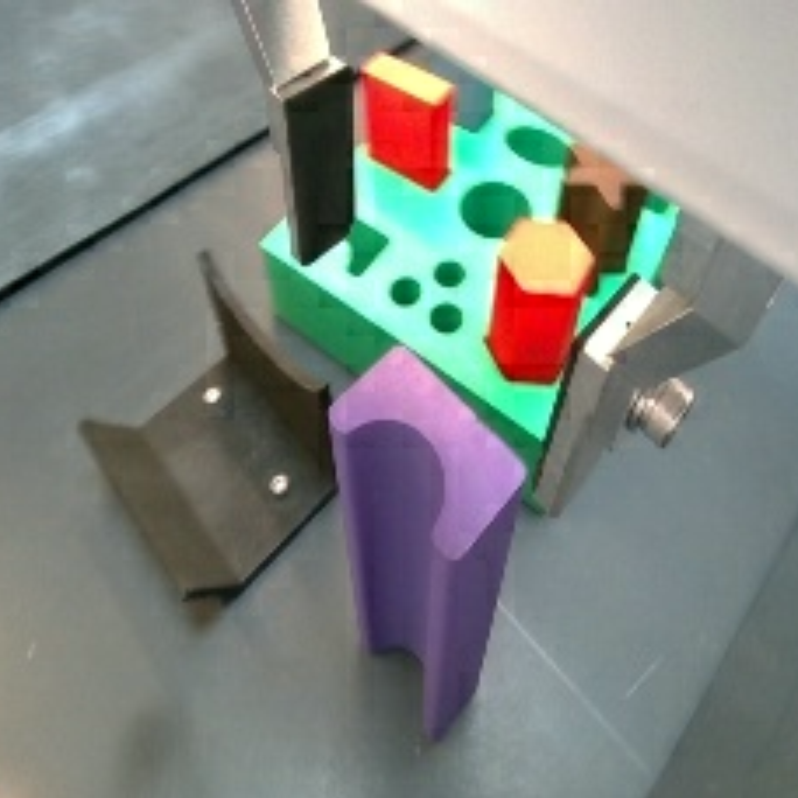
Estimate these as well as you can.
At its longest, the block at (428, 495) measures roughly 5.6 inches.
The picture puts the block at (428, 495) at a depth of 7.7 inches.
